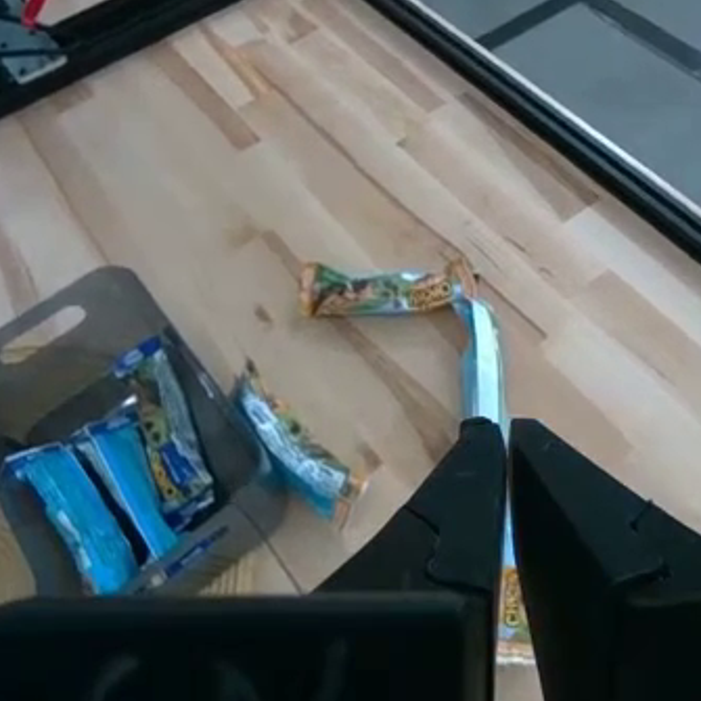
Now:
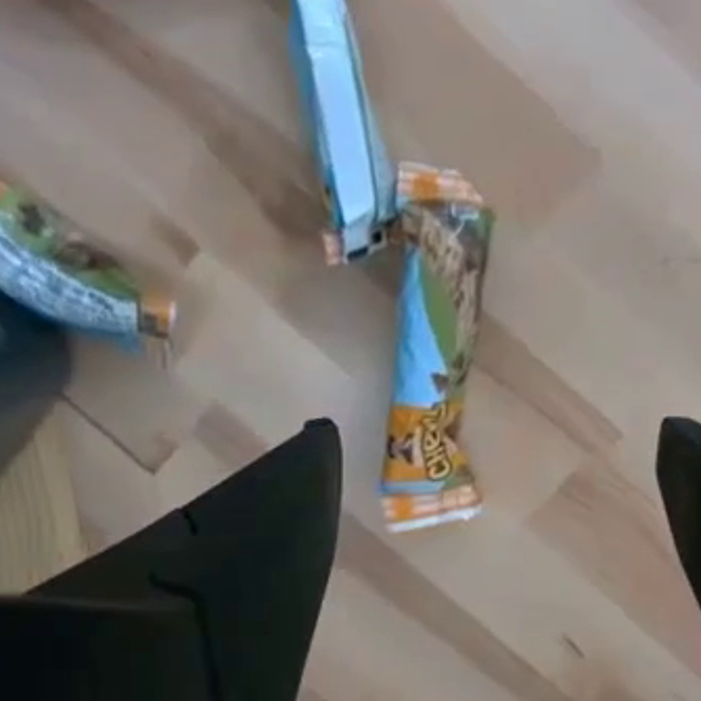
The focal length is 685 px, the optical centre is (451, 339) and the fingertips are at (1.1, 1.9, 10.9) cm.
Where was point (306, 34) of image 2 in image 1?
[477, 352]
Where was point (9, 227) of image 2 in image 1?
[283, 427]
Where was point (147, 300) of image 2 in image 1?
[353, 474]
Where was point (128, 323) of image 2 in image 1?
[336, 487]
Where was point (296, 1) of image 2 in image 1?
[474, 337]
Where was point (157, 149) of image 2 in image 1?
[374, 407]
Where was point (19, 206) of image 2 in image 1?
[290, 419]
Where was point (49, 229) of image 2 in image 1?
[302, 434]
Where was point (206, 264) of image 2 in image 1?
[383, 472]
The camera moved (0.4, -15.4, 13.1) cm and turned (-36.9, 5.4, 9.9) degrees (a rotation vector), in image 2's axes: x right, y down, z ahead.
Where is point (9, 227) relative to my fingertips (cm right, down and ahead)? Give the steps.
Same point in image 1: (283, 427)
Lens distortion: small
Corrected for the turn = (283, 427) rotated by (36.9, -5.4, -9.9) degrees = (162, -10)
Shift in y = -10 - 227 = -237 px
Pixels from centre = -10 - 339 = -349 px
Depth = (focal length · move down - pixels from centre · move ahead) / shift = (685 · (-15.4) - (-349) · 13.1) / (-237) = (-10549 - (-4571.9)) / (-237) = -5977.1 / (-237) = 25.2 cm
Right of the camera ≈ -16.4 cm
Down from the camera ≈ -4.1 cm
From the fingertips = (right, down, depth) - fingertips = (-16.4, -4.1, 25.2) - (1.1, 1.9, 10.9) = (-17.5, -6.0, 14.3) cm
Is that point where the fingertips would close? no
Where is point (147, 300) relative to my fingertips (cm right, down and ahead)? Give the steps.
Same point in image 1: (353, 474)
Lens distortion: small
Corrected for the turn = (353, 474) rotated by (36.9, -5.4, -9.9) degrees = (259, 33)
Shift in y = 33 - 300 = -267 px
Pixels from centre = 33 - 339 = -306 px
Depth = (focal length · move down - pixels from centre · move ahead) / shift = (685 · (-15.4) - (-306) · 13.1) / (-267) = (-10549 - (-4008.6)) / (-267) = -6540.4 / (-267) = 24.5 cm
Right of the camera = (x - centre x) · depth / focal length = (147 - 451) · 24.5 / 685 = -10.9 cm
Down from the camera = (y - centre y) · depth / focal length = (300 - 339) · 24.5 / 685 = -1.4 cm
From the fingertips = (right, down, depth) - fingertips = (-10.9, -1.4, 24.5) - (1.1, 1.9, 10.9) = (-12.0, -3.3, 13.6) cm
Is that point where the fingertips would close? no
